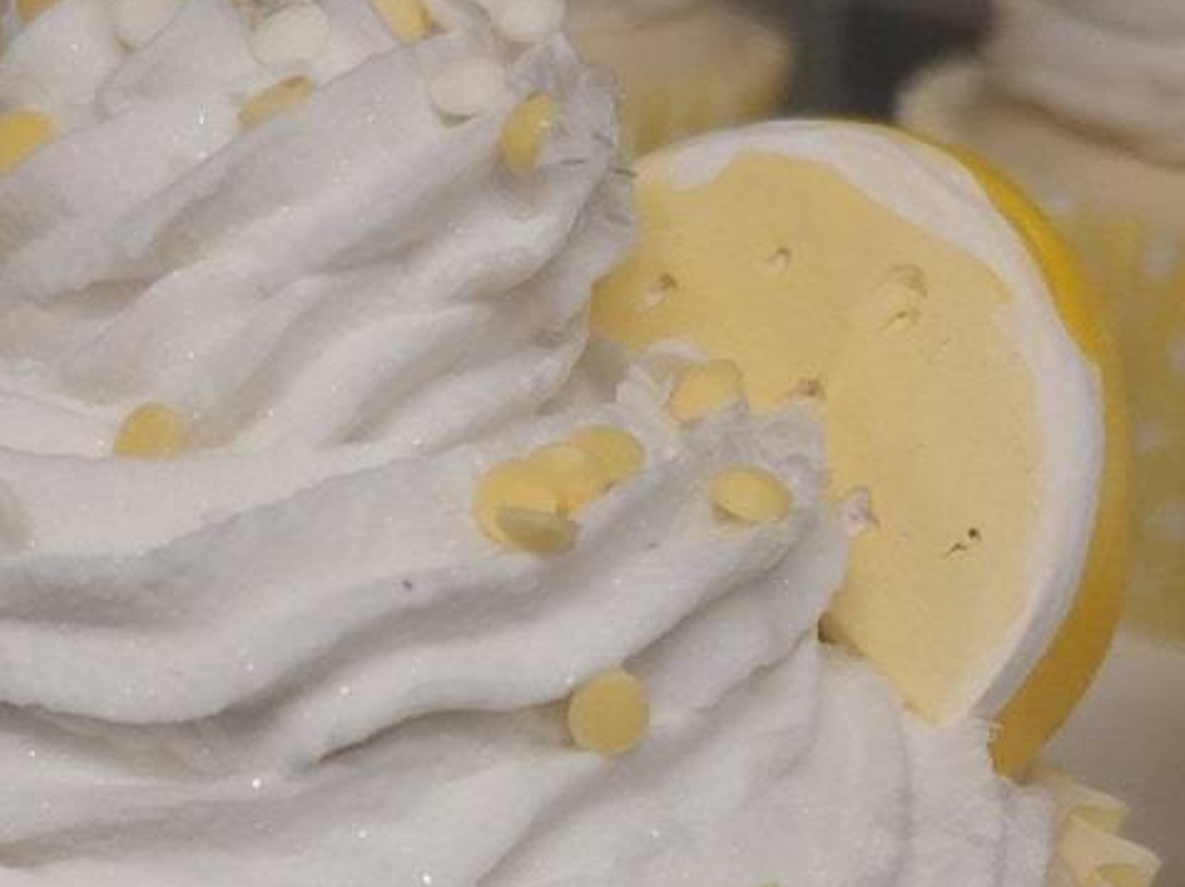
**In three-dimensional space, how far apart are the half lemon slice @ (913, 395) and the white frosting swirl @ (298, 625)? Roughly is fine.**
Approximately 36 mm

